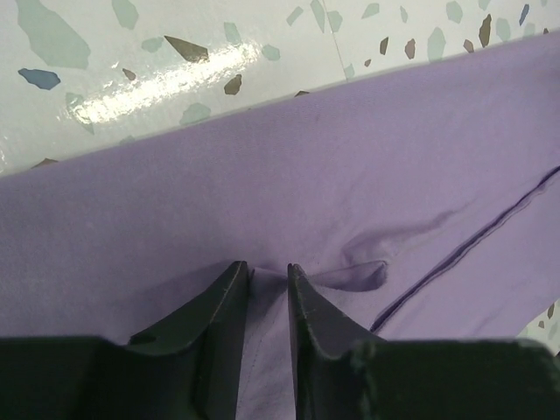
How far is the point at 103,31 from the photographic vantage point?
0.404ft

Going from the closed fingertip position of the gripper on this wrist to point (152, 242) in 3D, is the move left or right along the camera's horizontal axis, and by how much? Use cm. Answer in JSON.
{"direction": "left", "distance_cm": 4.7}

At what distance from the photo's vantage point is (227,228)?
155 mm

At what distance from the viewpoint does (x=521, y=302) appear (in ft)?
0.954

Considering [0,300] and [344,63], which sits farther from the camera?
[344,63]

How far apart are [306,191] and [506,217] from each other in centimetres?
18.3

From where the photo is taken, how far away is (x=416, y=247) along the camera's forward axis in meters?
0.218

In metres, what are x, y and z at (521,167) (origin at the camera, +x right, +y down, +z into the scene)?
(0.182, -0.035, 0.260)

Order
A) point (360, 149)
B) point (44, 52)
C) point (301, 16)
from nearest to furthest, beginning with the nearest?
point (44, 52)
point (301, 16)
point (360, 149)

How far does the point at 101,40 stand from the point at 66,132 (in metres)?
0.036

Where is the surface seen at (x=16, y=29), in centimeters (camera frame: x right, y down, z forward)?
(-8.9, -6.0, 11.2)

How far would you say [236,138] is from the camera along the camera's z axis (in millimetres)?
152

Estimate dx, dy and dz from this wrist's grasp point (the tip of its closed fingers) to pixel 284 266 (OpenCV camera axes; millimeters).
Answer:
(8, 3, 24)

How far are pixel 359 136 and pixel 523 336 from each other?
0.274 metres

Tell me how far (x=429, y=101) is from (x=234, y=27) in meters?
0.124

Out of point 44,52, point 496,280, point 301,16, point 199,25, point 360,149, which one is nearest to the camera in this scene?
point 44,52

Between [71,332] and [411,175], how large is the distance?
0.623 feet

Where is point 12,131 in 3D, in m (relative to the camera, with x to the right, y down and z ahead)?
(-0.093, -0.028, 0.115)

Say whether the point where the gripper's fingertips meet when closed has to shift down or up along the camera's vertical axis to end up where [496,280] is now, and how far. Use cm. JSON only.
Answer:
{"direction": "down", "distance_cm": 2.9}

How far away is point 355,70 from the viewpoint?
0.179 meters

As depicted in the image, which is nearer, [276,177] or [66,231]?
[66,231]

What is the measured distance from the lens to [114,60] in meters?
0.126

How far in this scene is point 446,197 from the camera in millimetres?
226

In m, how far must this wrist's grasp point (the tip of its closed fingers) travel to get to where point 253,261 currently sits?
0.017

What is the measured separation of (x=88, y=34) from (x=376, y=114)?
5.43 inches

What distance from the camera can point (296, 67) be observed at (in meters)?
0.162
